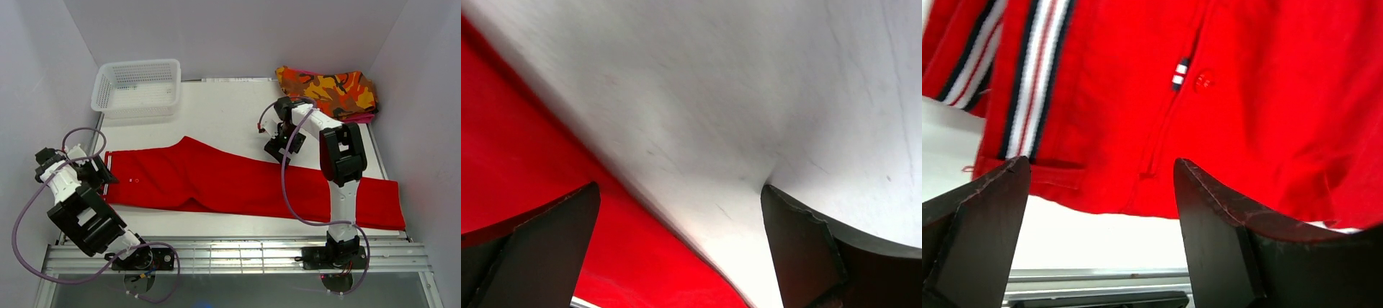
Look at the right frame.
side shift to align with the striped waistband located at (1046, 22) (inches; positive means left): 1
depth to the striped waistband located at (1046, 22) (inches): 6
